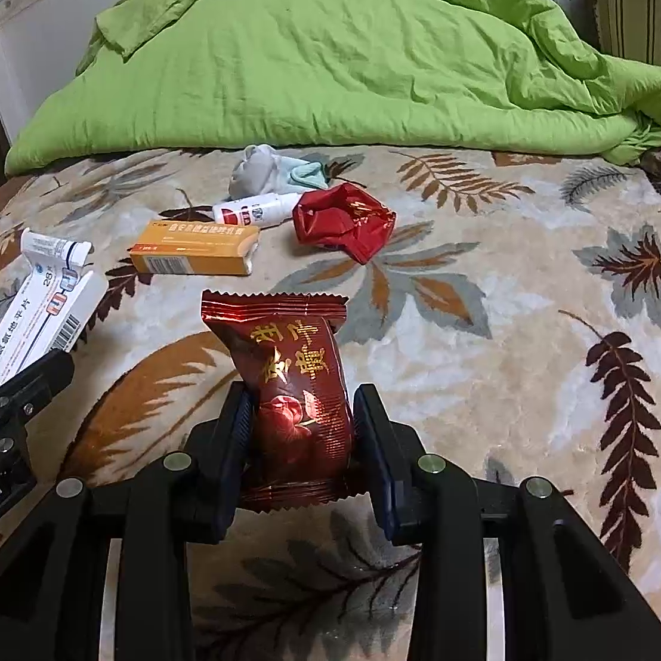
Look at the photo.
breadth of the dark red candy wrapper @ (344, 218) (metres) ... 0.054
